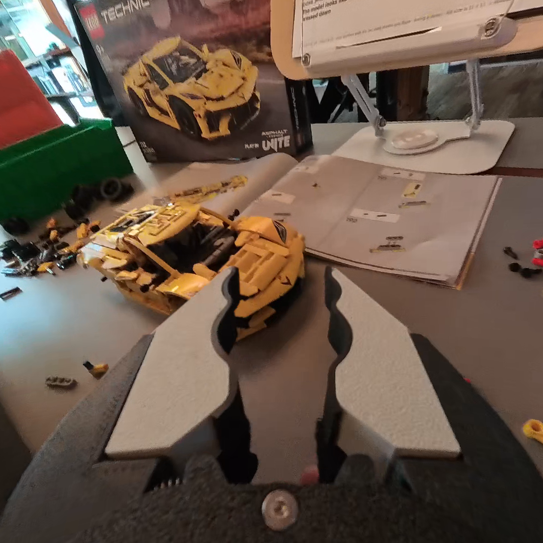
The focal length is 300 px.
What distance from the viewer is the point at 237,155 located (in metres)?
0.596

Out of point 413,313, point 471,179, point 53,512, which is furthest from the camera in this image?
point 471,179

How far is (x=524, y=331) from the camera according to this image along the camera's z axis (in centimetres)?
19.0

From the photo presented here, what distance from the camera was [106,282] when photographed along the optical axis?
0.381 metres

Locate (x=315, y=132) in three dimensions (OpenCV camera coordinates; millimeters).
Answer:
(89, -266, 617)

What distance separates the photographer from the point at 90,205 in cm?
59.8

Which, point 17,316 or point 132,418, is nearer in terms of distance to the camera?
point 132,418

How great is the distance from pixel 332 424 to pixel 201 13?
0.589 metres

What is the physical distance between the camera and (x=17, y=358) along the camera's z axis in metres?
0.309

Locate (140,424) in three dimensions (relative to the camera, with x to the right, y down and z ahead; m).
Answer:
(-0.029, 0.034, 0.065)

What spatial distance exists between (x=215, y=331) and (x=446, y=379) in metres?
0.066

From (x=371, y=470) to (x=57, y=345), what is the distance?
1.137 feet

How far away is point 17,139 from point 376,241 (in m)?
1.194

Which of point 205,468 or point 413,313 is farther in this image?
point 413,313

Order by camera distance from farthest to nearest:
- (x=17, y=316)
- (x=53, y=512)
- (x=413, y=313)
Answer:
(x=17, y=316) > (x=413, y=313) > (x=53, y=512)

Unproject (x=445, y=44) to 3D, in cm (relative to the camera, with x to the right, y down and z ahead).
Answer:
(15.8, -20.2, 28.8)

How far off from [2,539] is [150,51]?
67.3 cm

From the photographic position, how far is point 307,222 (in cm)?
35.2

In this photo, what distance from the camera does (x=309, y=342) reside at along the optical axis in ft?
0.757

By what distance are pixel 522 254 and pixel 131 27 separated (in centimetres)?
65.6

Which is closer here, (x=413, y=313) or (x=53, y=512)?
(x=53, y=512)

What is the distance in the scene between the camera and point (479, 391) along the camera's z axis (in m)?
0.169

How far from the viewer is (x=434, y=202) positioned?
0.330 metres
